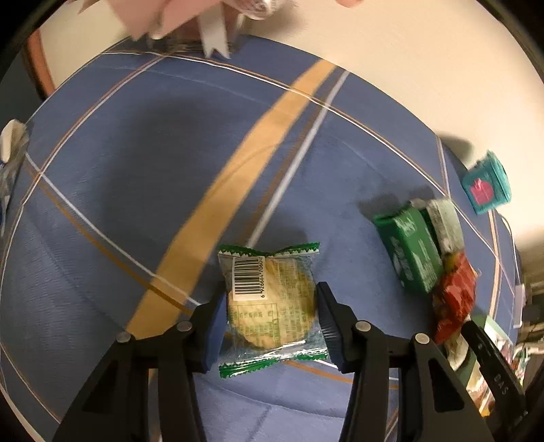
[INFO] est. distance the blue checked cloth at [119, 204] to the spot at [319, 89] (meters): 0.239
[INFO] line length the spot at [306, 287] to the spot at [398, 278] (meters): 0.102
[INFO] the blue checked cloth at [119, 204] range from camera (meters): 0.122
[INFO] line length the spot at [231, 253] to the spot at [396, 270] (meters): 0.136
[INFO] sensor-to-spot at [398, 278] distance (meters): 0.151
